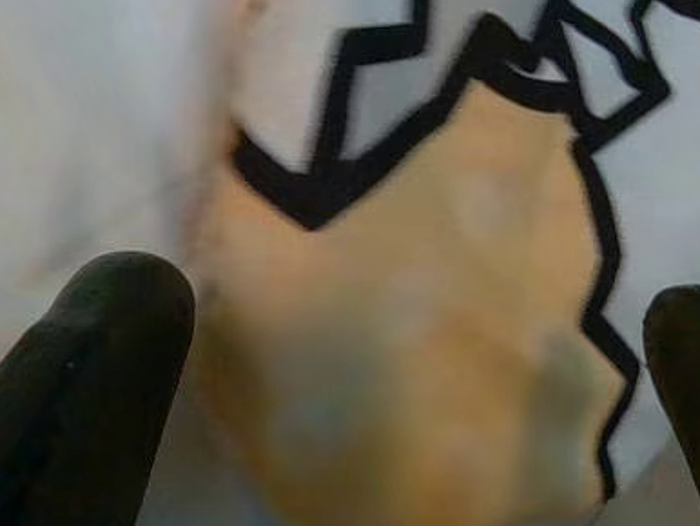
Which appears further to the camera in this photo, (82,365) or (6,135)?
(6,135)

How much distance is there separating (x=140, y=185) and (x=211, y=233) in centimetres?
1.2

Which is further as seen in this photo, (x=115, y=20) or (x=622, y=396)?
(x=622, y=396)

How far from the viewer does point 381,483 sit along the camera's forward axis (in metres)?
0.115

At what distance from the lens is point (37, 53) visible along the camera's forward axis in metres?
0.107

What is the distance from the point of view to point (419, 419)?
11.3 centimetres

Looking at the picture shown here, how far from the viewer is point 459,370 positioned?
0.115 m

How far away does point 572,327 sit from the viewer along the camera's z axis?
0.428ft

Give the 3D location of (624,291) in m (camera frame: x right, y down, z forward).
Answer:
(0.052, 0.005, 0.141)

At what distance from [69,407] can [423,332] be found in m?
0.057

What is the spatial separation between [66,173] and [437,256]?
55 mm

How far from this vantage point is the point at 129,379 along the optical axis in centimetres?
8.2

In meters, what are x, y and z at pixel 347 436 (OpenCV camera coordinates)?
(0.000, 0.026, 0.111)

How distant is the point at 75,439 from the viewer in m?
0.068

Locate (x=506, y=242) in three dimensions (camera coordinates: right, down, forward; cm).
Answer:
(2.5, -0.3, 12.2)

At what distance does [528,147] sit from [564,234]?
1.7cm

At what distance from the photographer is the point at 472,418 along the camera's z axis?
0.388 ft

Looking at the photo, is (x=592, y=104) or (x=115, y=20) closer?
(x=115, y=20)

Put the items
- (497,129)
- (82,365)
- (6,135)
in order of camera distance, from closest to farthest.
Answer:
(82,365), (6,135), (497,129)

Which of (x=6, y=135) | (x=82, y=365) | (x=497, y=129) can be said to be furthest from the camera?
(x=497, y=129)

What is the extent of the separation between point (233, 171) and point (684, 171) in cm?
9.2

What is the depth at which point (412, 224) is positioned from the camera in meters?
0.113

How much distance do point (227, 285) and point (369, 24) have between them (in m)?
0.045
